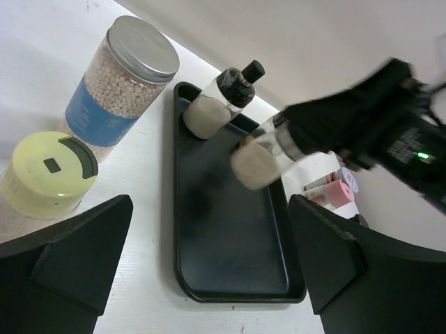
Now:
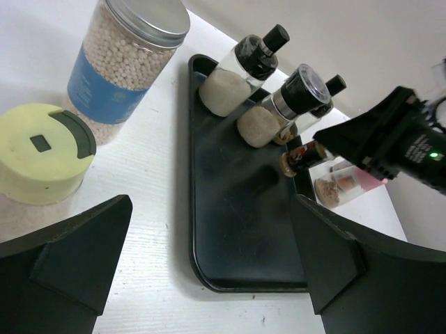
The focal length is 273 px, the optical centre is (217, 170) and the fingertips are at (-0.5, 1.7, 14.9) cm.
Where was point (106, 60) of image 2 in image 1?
[105, 93]
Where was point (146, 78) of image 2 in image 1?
[139, 108]
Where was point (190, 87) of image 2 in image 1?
[175, 111]
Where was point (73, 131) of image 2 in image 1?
[79, 155]
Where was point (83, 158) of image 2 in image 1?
[87, 178]
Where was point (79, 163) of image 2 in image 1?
[84, 182]
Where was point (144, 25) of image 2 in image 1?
[140, 66]
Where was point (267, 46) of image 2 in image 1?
[246, 78]
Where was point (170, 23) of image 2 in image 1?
[162, 64]
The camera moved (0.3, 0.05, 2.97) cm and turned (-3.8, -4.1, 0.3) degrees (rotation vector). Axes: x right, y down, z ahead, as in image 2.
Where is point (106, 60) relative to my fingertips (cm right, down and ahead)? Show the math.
In image 1: (105, 93)
Lens distortion: small
Without the rotation = (105, 93) rotated by (3.8, 4.1, -0.3) degrees = (125, 76)
Disparity in x = 125 − 106 = 19 px
Pixels from centre = 125 − 217 = -92 px
Depth = (focal length × move right − pixels from centre × move ahead) ÷ disparity = (273 × 0.3 − (-92) × 2.97) ÷ 19 = (81.9 − (-273.24)) ÷ 19 = 355.14 ÷ 19 = 18.7 cm
Right of the camera = (x − centre x) × depth ÷ focal length = (106 − 217) × 18.7 ÷ 273 = -7.6 cm
Down from the camera = (y − centre y) × depth ÷ focal length = (60 − 170) × 18.7 ÷ 273 = -7.5 cm
Offset = (right, down, depth) − fingertips = (-7.6, -7.5, 18.7) − (-0.5, 1.7, 14.9) = (-7.1, -9.2, 3.8) cm
Would the fingertips close on that exact spot? no
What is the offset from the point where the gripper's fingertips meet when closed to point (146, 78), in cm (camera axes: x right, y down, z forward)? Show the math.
In image 1: (139, 108)
Lens distortion: small
Without the rotation = (139, 108) rotated by (3.8, 4.1, -0.3) degrees = (158, 90)
Disparity in x = 158 − 146 = 12 px
Pixels from centre = 158 − 217 = -59 px
Depth = (focal length × move right − pixels from centre × move ahead) ÷ disparity = (273 × 0.3 − (-59) × 2.97) ÷ 12 = (81.9 − (-175.23)) ÷ 12 = 257.13 ÷ 12 = 21.4 cm
Right of the camera = (x − centre x) × depth ÷ focal length = (146 − 217) × 21.4 ÷ 273 = -5.6 cm
Down from the camera = (y − centre y) × depth ÷ focal length = (78 − 170) × 21.4 ÷ 273 = -7.2 cm
Offset = (right, down, depth) − fingertips = (-5.6, -7.2, 21.4) − (-0.5, 1.7, 14.9) = (-5.1, -8.9, 6.5) cm
Would the fingertips close on that exact spot? no
